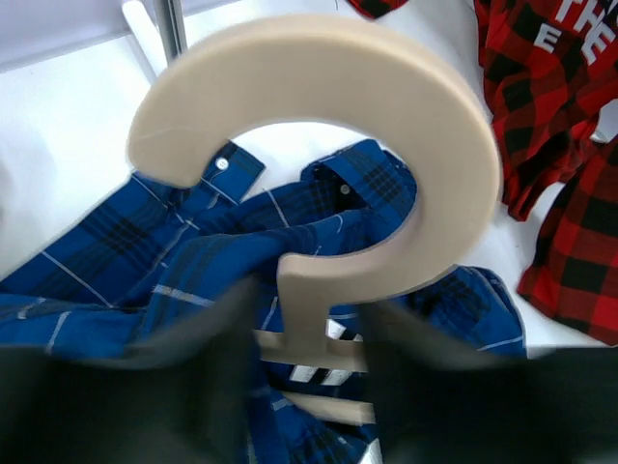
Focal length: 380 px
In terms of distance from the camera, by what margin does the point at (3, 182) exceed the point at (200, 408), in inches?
13.7 inches
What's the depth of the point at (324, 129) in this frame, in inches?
19.9 inches
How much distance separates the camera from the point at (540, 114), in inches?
18.4 inches
